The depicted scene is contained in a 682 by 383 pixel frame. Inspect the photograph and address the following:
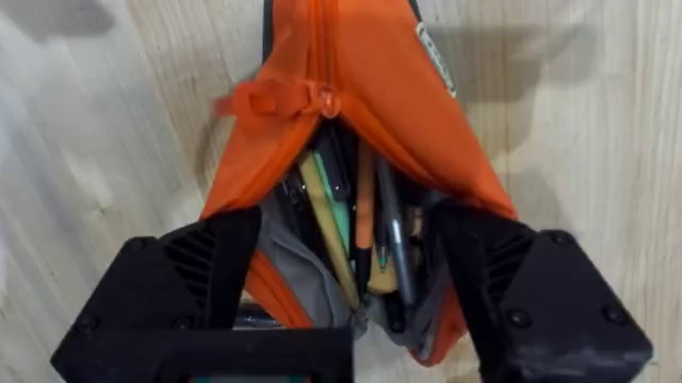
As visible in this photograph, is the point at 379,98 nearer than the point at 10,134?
Yes

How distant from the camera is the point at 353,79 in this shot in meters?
0.176

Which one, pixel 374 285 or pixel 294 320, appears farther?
pixel 374 285

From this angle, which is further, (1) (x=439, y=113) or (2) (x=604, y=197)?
(2) (x=604, y=197)

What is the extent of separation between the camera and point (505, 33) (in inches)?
8.54

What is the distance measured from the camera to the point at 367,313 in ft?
0.835

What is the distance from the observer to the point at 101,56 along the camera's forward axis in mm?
235

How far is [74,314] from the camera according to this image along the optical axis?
1.008ft

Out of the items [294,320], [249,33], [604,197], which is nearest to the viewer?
[294,320]

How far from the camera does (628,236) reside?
25.5cm

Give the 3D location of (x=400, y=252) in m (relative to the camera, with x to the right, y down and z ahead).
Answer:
(0.031, 0.039, 0.225)

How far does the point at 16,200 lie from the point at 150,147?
0.368ft

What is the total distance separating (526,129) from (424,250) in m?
0.096

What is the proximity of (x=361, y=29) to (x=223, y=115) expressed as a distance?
107 mm

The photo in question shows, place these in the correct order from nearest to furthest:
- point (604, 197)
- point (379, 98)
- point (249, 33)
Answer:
point (379, 98)
point (249, 33)
point (604, 197)

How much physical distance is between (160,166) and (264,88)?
117mm

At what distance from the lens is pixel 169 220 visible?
10.70 inches

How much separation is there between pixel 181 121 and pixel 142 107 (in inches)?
1.01

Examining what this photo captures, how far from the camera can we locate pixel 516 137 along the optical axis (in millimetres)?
237

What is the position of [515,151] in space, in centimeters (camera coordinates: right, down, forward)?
(10.4, -2.1, 24.0)

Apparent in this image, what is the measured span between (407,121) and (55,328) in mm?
328

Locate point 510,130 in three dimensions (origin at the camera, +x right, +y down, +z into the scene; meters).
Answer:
(0.100, -0.034, 0.235)

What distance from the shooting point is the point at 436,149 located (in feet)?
0.587
